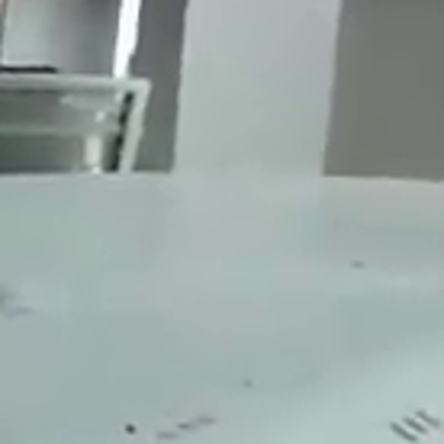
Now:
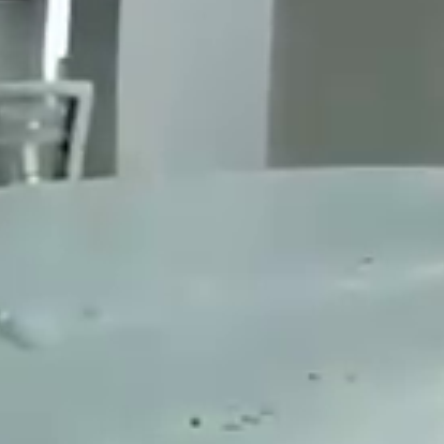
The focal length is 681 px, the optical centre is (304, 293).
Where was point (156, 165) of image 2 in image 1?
[200, 164]
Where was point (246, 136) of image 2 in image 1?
[306, 144]
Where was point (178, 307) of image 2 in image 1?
[166, 296]
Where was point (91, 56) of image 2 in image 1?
[157, 54]
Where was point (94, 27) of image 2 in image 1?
[163, 26]
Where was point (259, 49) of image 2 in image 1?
[323, 59]
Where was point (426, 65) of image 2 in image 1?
out of view
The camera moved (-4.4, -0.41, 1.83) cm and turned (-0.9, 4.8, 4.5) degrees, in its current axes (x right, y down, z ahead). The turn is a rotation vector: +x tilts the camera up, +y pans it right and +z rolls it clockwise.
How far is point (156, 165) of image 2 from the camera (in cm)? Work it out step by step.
Match in image 1: (200, 164)
Lens distortion: too large to triangulate
Estimated depth ≈ 275.9 cm
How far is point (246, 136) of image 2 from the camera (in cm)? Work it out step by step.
Match in image 1: (306, 144)
Lens distortion: small
Corrected for the turn = (306, 144) rotated by (0.9, -4.8, -4.5) degrees = (237, 135)
Disparity in x = 237 - 246 = -9 px, too small to triangulate
Estimated depth ≈ 296.4 cm
